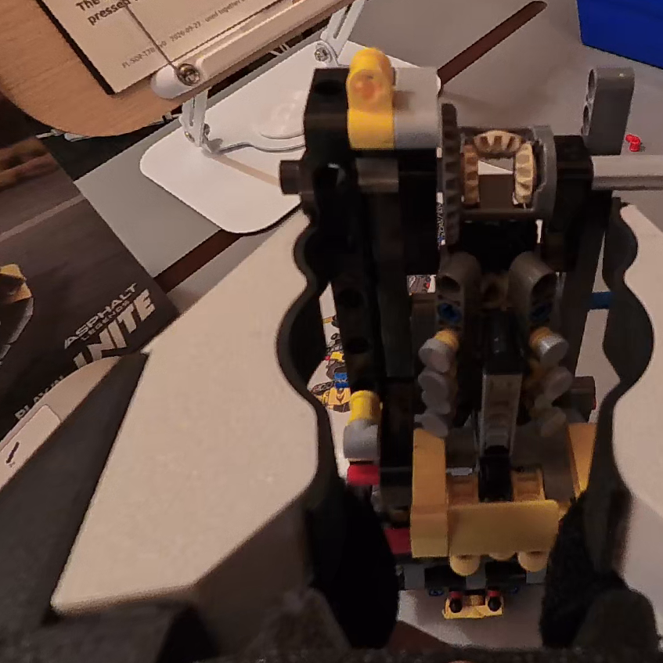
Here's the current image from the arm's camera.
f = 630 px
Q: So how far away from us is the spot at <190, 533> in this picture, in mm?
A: 74
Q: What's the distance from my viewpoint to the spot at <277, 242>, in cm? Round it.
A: 12
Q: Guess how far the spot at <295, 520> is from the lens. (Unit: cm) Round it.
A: 7
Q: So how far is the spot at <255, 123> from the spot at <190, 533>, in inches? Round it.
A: 20
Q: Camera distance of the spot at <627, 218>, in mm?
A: 111
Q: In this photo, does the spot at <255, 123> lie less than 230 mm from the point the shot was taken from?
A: No.
